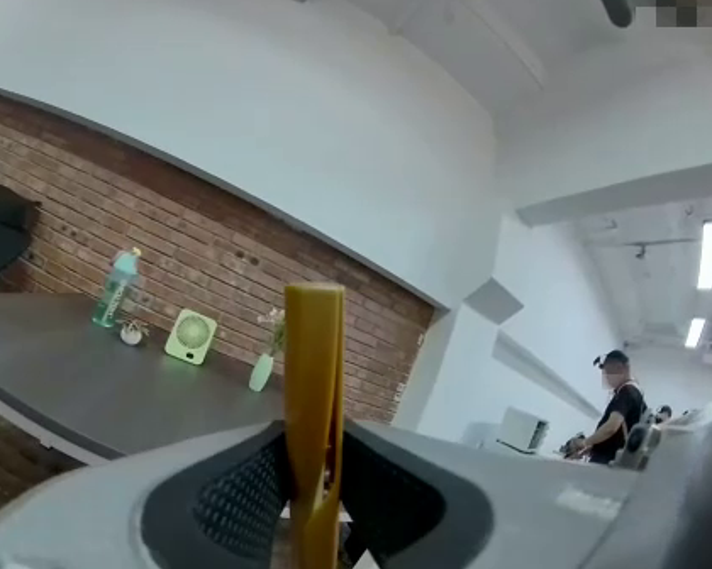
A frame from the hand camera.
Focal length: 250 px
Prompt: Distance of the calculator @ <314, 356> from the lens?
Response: 84 mm

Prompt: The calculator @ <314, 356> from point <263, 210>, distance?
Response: 1169 mm

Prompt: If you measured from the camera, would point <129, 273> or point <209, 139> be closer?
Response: point <129, 273>

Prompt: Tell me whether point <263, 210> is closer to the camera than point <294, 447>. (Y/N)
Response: N

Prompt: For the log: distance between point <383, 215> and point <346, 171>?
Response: 281 mm

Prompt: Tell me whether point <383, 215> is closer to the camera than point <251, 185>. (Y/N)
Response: N

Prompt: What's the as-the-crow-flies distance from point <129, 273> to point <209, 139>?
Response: 640 mm

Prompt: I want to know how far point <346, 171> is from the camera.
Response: 1177 mm

